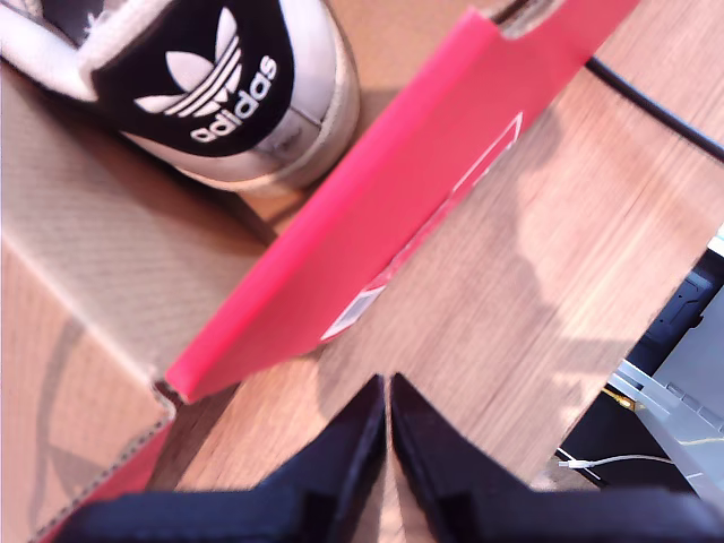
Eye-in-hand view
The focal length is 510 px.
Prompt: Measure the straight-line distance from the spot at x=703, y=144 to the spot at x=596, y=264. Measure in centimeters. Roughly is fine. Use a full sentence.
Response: Measured in 3D, the distance from the spot at x=703, y=144 to the spot at x=596, y=264 is 5 centimeters.

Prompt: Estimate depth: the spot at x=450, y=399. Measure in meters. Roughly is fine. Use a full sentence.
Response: The spot at x=450, y=399 has a depth from the camera of 0.20 meters.

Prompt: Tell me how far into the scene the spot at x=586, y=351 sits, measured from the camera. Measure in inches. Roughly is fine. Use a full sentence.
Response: The camera is separated from the spot at x=586, y=351 by 7 inches.

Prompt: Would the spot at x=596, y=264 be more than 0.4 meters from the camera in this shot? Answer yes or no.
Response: No.

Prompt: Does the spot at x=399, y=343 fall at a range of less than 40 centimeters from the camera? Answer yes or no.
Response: Yes.

